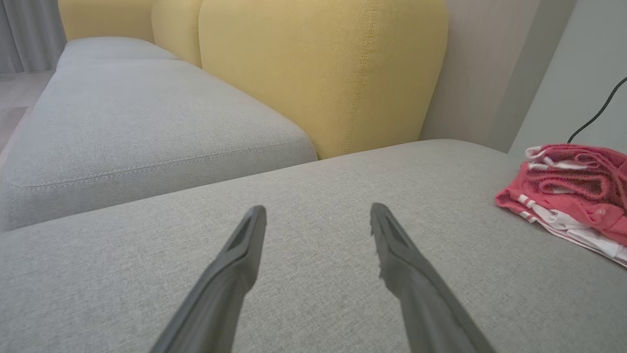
For this image, determine the depth of the yellow backrest located at x=321, y=64. Roughly is fine.
=> The picture puts the yellow backrest located at x=321, y=64 at a depth of 62 centimetres.
How do the point at x=68, y=121 and the point at x=422, y=39 compare, which is closer to the camera?
=> Between the point at x=68, y=121 and the point at x=422, y=39, the one that comes first in depth is the point at x=68, y=121.
how far away is the point at x=90, y=5 from the camera in this shot
Roughly is fine.
=> The estimated depth of the point at x=90, y=5 from the camera is 199 centimetres.
